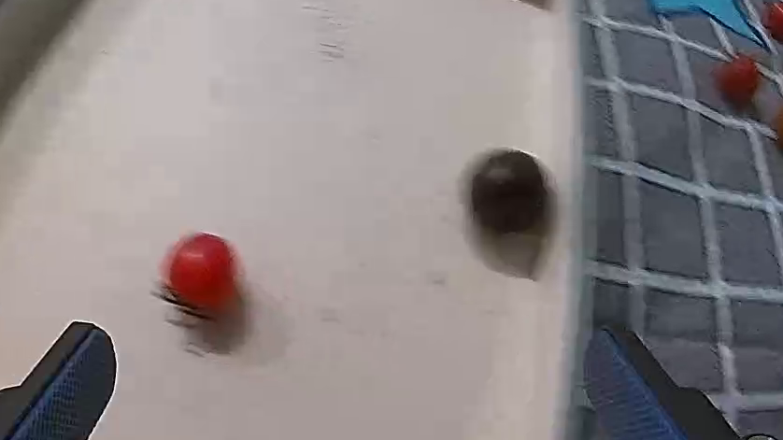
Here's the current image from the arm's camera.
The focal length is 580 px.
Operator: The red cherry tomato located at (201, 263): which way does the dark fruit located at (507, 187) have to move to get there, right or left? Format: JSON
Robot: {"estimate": "left"}
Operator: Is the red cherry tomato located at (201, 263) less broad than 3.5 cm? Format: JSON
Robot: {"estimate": true}
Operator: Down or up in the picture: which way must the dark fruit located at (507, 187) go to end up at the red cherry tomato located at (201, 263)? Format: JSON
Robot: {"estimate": "down"}
